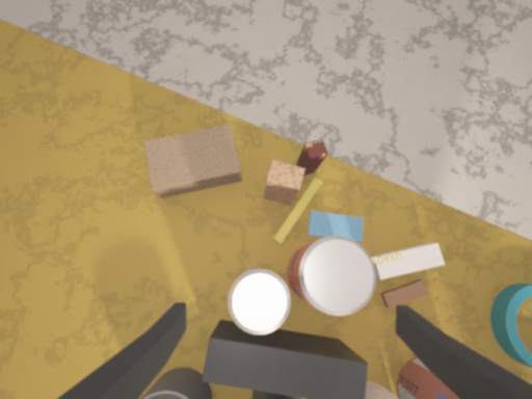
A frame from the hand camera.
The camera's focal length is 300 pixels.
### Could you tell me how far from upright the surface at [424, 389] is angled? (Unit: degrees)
0

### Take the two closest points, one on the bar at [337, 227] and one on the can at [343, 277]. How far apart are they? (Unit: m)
0.010

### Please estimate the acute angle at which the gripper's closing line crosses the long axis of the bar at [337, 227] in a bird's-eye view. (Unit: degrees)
7

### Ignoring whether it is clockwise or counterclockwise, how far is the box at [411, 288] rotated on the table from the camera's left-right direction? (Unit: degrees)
18

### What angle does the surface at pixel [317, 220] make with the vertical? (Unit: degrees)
90

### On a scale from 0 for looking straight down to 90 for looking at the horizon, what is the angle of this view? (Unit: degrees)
13

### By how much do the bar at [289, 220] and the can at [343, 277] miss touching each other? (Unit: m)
0.020

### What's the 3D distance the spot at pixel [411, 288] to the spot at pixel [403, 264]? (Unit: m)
0.043

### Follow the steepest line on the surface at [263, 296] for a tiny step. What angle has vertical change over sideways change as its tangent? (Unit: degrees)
0

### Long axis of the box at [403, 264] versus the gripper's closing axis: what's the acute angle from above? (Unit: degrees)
13

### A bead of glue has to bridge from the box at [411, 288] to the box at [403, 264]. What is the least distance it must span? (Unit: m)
0.015

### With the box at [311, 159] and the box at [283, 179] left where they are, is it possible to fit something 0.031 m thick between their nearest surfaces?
no

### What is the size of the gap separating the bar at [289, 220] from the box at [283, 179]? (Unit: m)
0.007

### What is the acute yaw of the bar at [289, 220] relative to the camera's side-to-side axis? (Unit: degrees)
55

